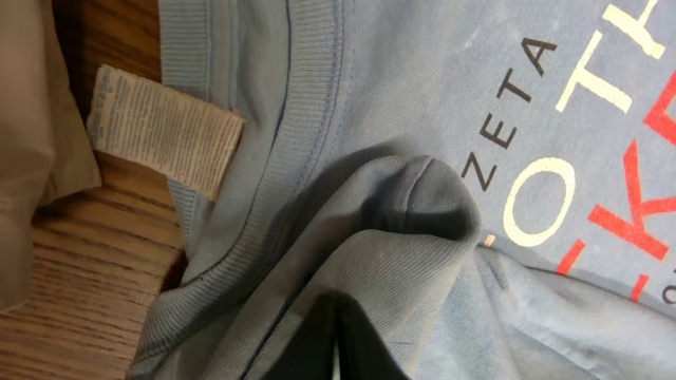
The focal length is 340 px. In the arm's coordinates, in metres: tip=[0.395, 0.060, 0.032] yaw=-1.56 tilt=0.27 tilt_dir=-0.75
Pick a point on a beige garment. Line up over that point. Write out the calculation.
Beige garment: at (43, 136)
Going straight down, the gripper lands at: (331, 298)
Error right in the image ≈ -0.072 m
Error up in the image ≈ 0.048 m
Image right, in the arm's axes = (cos(yaw), sin(yaw)) = (cos(-1.56), sin(-1.56)) = (0.011, -1.000)
Image up, in the arm's axes = (-sin(yaw), cos(yaw)) = (1.000, 0.011)
Move = error right × image right + error up × image up = -0.072 × (0.011, -1.000) + 0.048 × (1.000, 0.011) = (0.047, 0.073) m
Goal = tip + move = (0.395, 0.060) + (0.047, 0.073) = (0.442, 0.133) m
Distance to move = √(0.047² + 0.073²) = 0.087 m
Already lined up (within 0.02 m)? 0.087 ≥ 0.02, so no
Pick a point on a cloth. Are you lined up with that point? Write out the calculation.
Cloth: at (360, 80)
Going straight down, the gripper lands at: (331, 298)
Error right in the image ≈ 0.016 m
Error up in the image ≈ 0.063 m
Image right, in the arm's axes = (cos(yaw), sin(yaw)) = (cos(-1.56), sin(-1.56)) = (0.011, -1.000)
Image up, in the arm's axes = (-sin(yaw), cos(yaw)) = (1.000, 0.011)
Move = error right × image right + error up × image up = 0.016 × (0.011, -1.000) + 0.063 × (1.000, 0.011) = (0.063, -0.015) m
Goal = tip + move = (0.395, 0.060) + (0.063, -0.015) = (0.458, 0.045) m
Distance to move = √(0.063² + (-0.015)²) = 0.065 m
Lined up (within 0.02 m)? 0.065 ≥ 0.02, so no
